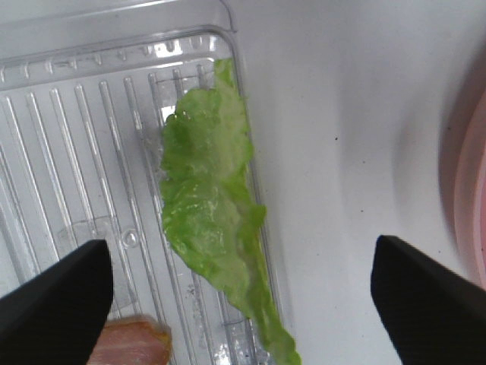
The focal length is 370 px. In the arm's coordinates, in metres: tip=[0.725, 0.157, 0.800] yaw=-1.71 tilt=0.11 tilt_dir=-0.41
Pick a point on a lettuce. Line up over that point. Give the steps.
Lettuce: pixel (209, 206)
Spot straight below the gripper: (236, 207)
Error right in the picture ≈ -0.013 m
Error up in the picture ≈ -0.001 m
Picture right, in the arm's axes = (cos(yaw), sin(yaw)) = (cos(-1.71), sin(-1.71)) = (-0.139, -0.990)
Picture up, in the arm's axes = (-sin(yaw), cos(yaw)) = (0.990, -0.139)
Move = error right × picture right + error up × picture up = -0.013 × (-0.139, -0.990) + (-0.001) × (0.990, -0.139) = (0.001, 0.013) m
Goal = tip + move = (0.725, 0.157) + (0.001, 0.013) = (0.726, 0.170) m
Distance to move = √(0.001² + 0.013²) = 0.013 m
Already lined up (within 0.02 m)? 0.013 < 0.02, so yes
